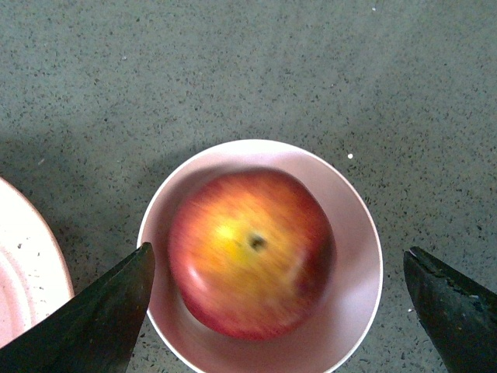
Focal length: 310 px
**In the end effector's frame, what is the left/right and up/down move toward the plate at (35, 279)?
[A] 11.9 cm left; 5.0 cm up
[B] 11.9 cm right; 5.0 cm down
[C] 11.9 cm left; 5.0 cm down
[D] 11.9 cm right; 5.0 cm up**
C

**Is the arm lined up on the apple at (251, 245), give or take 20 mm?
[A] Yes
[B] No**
A

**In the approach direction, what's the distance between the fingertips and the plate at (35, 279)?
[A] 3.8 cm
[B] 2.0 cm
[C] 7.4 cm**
A

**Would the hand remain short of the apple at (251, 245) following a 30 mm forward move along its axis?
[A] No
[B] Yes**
A

